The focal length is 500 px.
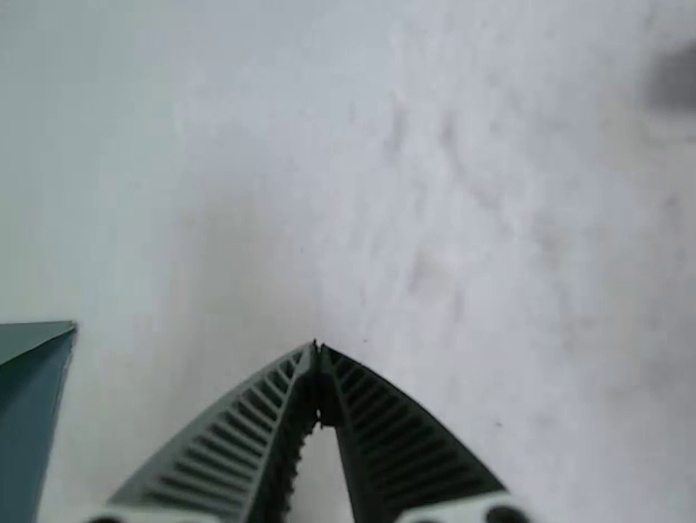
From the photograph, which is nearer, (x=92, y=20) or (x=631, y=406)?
(x=631, y=406)

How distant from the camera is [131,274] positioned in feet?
0.587

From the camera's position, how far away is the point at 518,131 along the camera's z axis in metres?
0.155

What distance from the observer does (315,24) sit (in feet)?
0.608

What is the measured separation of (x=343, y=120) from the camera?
0.172 meters

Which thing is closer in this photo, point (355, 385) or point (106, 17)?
point (355, 385)

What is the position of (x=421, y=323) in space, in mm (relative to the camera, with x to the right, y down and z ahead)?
(21, 18, 148)

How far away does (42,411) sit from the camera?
0.558 ft

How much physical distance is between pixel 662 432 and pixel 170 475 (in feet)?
0.376

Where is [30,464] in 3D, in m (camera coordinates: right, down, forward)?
(-0.105, 0.067, 0.166)

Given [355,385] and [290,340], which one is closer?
[355,385]

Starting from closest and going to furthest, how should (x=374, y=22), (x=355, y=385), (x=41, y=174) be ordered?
(x=355, y=385) → (x=374, y=22) → (x=41, y=174)

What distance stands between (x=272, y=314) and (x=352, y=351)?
0.029 meters

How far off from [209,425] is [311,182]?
9.5 cm

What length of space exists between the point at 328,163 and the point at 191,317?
0.069 meters

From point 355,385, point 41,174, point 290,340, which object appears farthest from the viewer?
point 41,174

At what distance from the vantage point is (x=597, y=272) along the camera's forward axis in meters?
0.139

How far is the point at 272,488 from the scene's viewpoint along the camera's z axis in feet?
0.277

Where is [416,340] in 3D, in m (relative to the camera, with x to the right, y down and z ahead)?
(0.020, 0.023, 0.147)

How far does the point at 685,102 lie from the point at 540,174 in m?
0.044

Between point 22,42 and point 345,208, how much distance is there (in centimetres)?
18.0

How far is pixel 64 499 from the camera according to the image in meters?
0.163

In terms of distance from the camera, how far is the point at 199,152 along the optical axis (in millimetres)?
185
